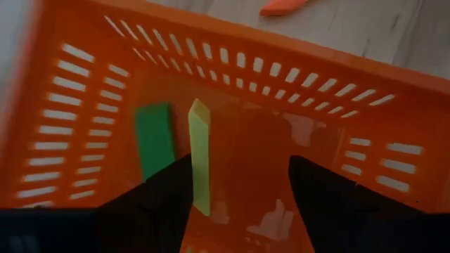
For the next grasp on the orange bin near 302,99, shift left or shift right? In this image, the orange bin near 302,99 sits on the gripper's right.
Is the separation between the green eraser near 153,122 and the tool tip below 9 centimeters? yes
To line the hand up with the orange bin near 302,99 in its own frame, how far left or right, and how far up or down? To line the gripper up with the orange bin near 302,99 in its own frame, it should move 2.7 centimeters to the right and 3.1 centimeters up.
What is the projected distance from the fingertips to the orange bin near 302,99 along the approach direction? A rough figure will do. The orange bin near 302,99 lies ahead of the gripper tips, along the gripper axis, by 1 centimeter.
